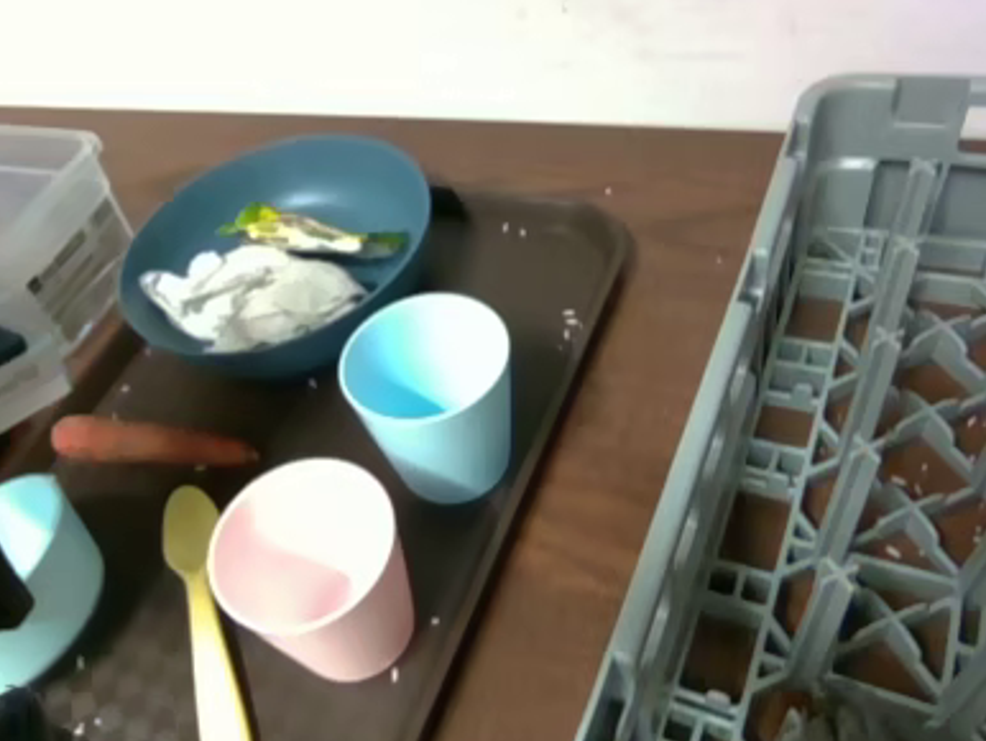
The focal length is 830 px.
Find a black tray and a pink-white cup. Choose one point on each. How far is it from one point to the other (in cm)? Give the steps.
Black tray: at (530, 254), depth ≈ 51.5 cm
Pink-white cup: at (307, 568), depth ≈ 36.8 cm
Difference in the image plane ≈ 21.1 cm
Depth difference = 51.5 − 36.8 = 14.7 cm
Distance = √(difference in the image plane² + depth difference²) = √(21.1² + 14.7²) = 25.7 cm
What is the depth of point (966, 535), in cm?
34.3
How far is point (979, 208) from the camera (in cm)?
41.4
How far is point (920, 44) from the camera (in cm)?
45.7
